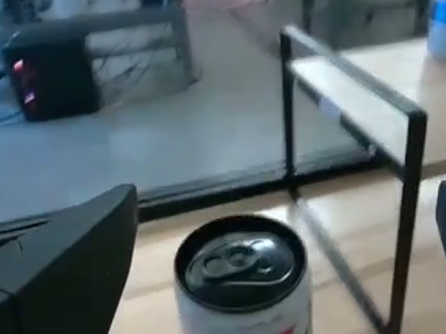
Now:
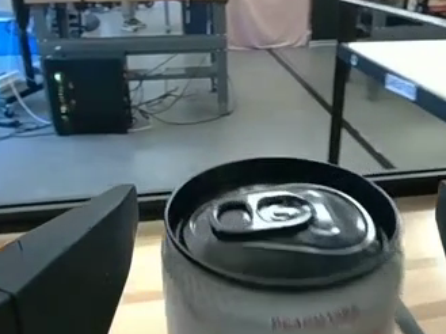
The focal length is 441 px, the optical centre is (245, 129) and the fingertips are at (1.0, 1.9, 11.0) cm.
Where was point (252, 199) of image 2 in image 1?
[223, 251]
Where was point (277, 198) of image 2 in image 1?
[237, 248]
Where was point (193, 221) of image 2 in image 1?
[190, 270]
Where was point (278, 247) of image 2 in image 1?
[240, 284]
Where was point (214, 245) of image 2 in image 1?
[204, 287]
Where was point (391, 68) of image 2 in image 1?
[323, 94]
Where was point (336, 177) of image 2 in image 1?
[272, 226]
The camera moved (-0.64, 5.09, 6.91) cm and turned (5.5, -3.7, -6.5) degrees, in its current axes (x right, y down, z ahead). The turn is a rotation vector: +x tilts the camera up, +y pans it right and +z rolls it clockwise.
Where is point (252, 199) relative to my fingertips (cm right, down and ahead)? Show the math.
In image 1: (223, 251)
Lens distortion: small
Without the rotation = (223, 251) rotated by (-5.5, 3.7, 6.5) degrees = (235, 296)
Shift in y = 296 - 199 = 97 px
Pixels from centre = 296 - 129 = 167 px
Depth = (focal length * move down - pixels from centre * move ahead) / shift = (441 * 5.09 - 167 * 6.91) / 97 = (2244.69 - 1153.97) / 97 = 1090.72 / 97 = 11.2 cm
Right of the camera = (x - centre x) * depth / focal length = (252 - 245) * 11.2 / 441 = 0.2 cm
Down from the camera = (y - centre y) * depth / focal length = (199 - 129) * 11.2 / 441 = 1.8 cm
From the fingertips = (right, down, depth) - fingertips = (0.2, 1.8, 11.2) - (1.0, 1.9, 11.0) = (-0.8, -0.1, 0.2) cm
Would the fingertips close on that exact spot? yes
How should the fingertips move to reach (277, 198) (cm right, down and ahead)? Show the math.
In image 1: (237, 248)
Lens distortion: small
Without the rotation = (237, 248) rotated by (-5.5, 3.7, 6.5) degrees = (249, 295)
Shift in y = 295 - 198 = 97 px
Pixels from centre = 295 - 129 = 166 px
Depth = (focal length * move down - pixels from centre * move ahead) / shift = (441 * 5.09 - 166 * 6.91) / 97 = (2244.69 - 1147.06) / 97 = 1097.63 / 97 = 11.3 cm
Right of the camera = (x - centre x) * depth / focal length = (277 - 245) * 11.3 / 441 = 0.8 cm
Down from the camera = (y - centre y) * depth / focal length = (198 - 129) * 11.3 / 441 = 1.8 cm
From the fingertips = (right, down, depth) - fingertips = (0.8, 1.8, 11.3) - (1.0, 1.9, 11.0) = (-0.2, -0.1, 0.3) cm
Would the fingertips close on that exact spot? yes
